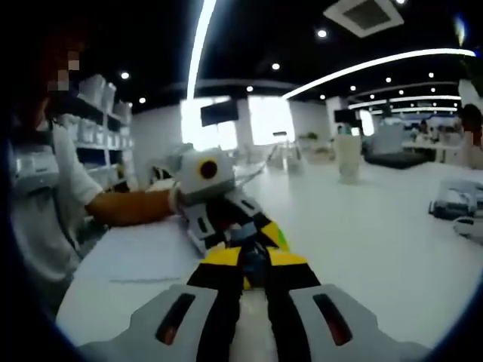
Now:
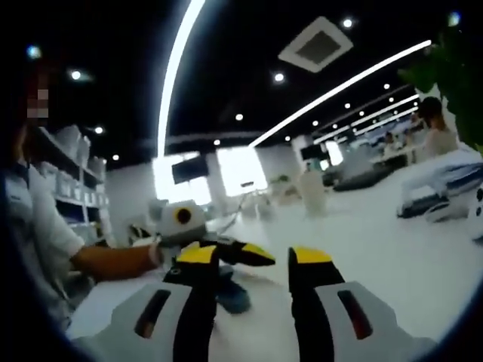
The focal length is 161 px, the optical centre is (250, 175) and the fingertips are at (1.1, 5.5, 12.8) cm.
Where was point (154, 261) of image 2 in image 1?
[172, 208]
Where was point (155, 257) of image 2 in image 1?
[173, 204]
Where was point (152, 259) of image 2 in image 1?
[170, 205]
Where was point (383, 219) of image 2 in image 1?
[414, 208]
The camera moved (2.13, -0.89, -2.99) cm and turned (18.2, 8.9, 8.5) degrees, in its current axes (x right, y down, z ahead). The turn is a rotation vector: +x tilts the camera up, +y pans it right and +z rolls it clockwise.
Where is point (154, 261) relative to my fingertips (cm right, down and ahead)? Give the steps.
Same point in image 1: (172, 208)
Lens distortion: too large to triangulate
Depth by eye ≈ 24.6 cm
Right of the camera ≈ -19.4 cm
Down from the camera ≈ 17.2 cm
From the fingertips = (right, down, depth) - fingertips = (-19.4, 17.2, 24.6) - (1.1, 5.5, 12.8) = (-20.5, 11.7, 11.8) cm
Would closing now pinch that exact spot? no
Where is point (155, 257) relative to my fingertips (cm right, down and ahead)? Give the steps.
Same point in image 1: (173, 204)
Lens distortion: too large to triangulate
Depth by eye ≈ 24.4 cm
Right of the camera ≈ -18.8 cm
Down from the camera ≈ 16.1 cm
From the fingertips = (right, down, depth) - fingertips = (-18.8, 16.1, 24.4) - (1.1, 5.5, 12.8) = (-19.9, 10.6, 11.6) cm
Would closing now pinch that exact spot? no
